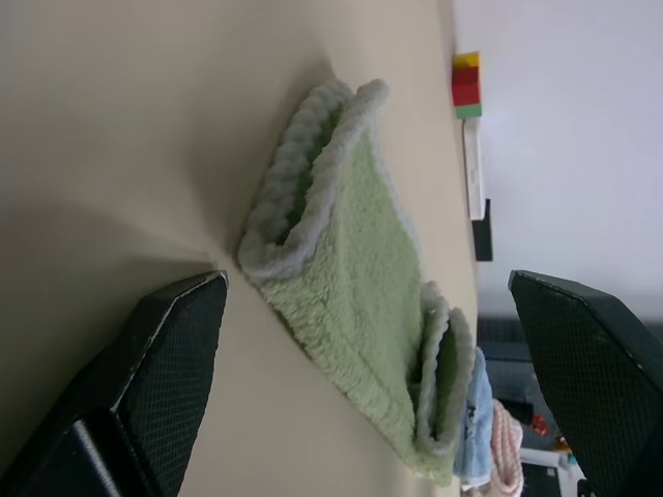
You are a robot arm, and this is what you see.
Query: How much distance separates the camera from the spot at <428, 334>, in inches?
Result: 10.0
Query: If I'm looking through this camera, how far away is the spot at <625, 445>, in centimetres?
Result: 6.2
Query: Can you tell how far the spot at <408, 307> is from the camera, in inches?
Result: 9.1
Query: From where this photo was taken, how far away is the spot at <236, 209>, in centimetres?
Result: 10.6
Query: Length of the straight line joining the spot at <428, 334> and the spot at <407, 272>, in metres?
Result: 0.054
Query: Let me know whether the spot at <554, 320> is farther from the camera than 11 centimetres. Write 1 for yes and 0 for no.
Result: 0
